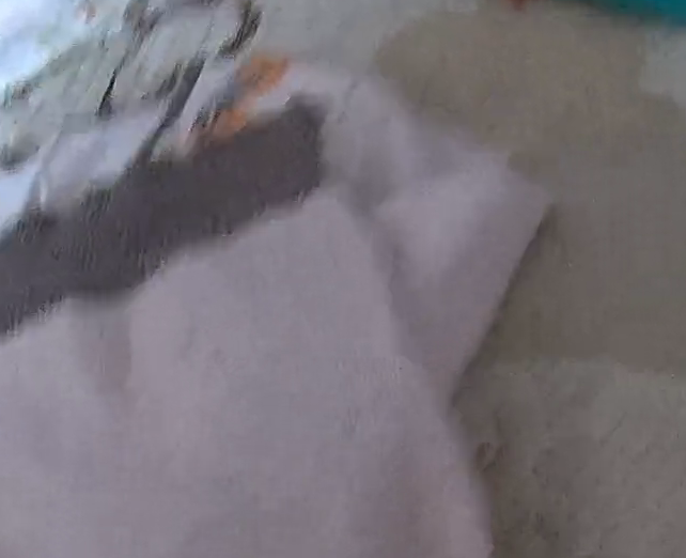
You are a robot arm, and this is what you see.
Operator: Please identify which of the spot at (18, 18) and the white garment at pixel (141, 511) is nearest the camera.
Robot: white garment at pixel (141, 511)
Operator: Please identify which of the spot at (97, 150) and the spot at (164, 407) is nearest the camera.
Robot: spot at (164, 407)
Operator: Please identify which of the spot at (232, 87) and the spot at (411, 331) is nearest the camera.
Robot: spot at (411, 331)
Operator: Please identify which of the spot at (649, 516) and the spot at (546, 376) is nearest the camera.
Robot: spot at (649, 516)
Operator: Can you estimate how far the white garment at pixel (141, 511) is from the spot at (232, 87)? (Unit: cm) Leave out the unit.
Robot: 19.2
